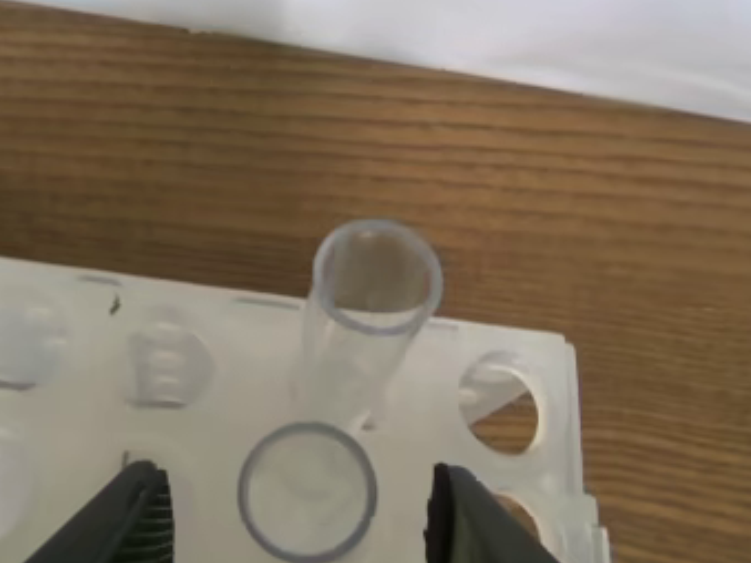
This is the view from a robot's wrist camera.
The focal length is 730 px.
(1) Could you work out how far sideways the hand needs to shift to line up with the rack located at (36,435)? Give it in inches. Use signs: + is right.
Solution: -1.7
(2) the depth at the rack located at (36,435)? Give it in inches.
Solution: 4.8
